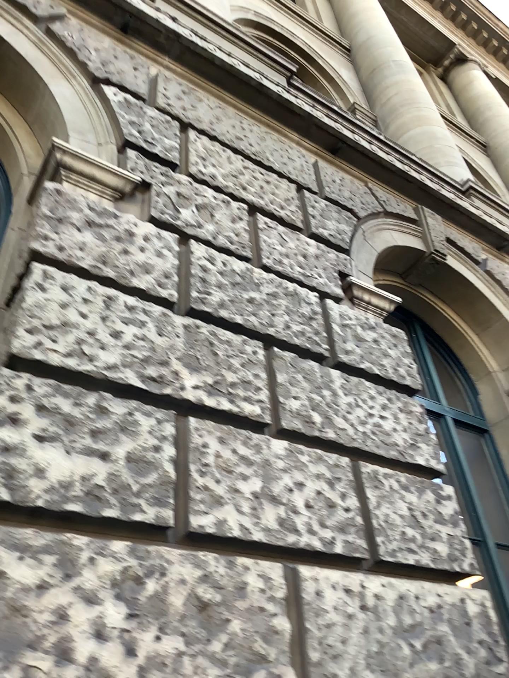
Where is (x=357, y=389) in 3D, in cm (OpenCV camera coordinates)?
(54, 30, 293)

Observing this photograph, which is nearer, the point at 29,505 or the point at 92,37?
the point at 29,505

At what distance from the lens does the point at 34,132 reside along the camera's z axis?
311 centimetres

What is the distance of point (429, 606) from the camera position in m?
2.30

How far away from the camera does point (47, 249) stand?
89.4 inches

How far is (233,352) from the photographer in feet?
8.31

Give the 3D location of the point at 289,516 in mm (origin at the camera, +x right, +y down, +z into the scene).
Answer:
(138, 716, 2188)

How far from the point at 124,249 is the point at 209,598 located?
1470 mm

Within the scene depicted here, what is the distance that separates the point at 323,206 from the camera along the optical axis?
3902mm

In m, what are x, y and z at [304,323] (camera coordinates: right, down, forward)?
(0.27, -0.05, 2.97)

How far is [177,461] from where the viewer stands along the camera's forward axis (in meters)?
2.06

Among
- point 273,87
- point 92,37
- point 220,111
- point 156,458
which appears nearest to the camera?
point 156,458

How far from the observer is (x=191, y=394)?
2254 mm

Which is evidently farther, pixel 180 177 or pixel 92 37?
pixel 92 37

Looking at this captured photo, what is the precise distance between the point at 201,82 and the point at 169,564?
332cm

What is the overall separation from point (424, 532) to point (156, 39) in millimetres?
3442

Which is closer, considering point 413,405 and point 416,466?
point 416,466

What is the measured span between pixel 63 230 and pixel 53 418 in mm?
886

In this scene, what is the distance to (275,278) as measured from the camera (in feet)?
10.1

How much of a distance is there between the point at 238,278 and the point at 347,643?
1.69m

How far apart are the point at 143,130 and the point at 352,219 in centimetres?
167

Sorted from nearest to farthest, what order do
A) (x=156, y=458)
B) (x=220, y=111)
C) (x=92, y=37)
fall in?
(x=156, y=458)
(x=92, y=37)
(x=220, y=111)

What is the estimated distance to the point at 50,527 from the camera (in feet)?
5.48
